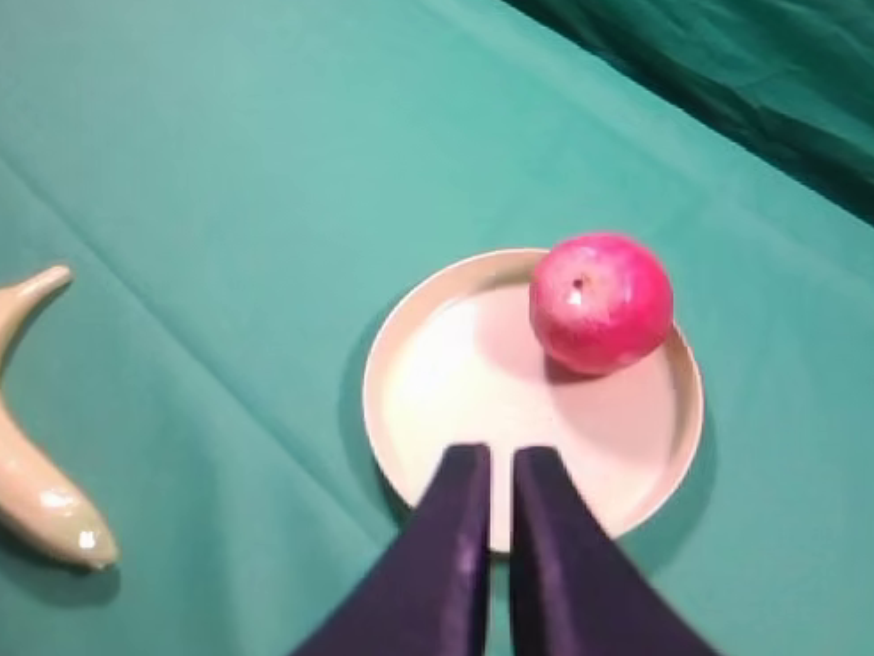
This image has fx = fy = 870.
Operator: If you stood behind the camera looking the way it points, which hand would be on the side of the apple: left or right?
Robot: Right
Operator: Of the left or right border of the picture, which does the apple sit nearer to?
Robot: Right
